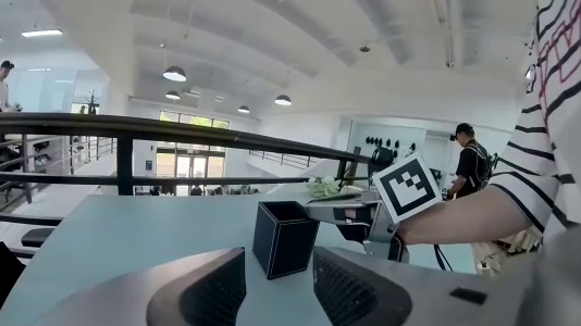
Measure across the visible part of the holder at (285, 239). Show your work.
True span ≈ 15.7 cm
Edge pixels: (279, 278), (290, 201)
Span in the image = √((290 - 279)² + (278 - 201)²) = 78 px
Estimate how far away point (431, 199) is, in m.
0.15
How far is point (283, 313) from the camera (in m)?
0.20
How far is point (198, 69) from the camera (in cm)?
479.9
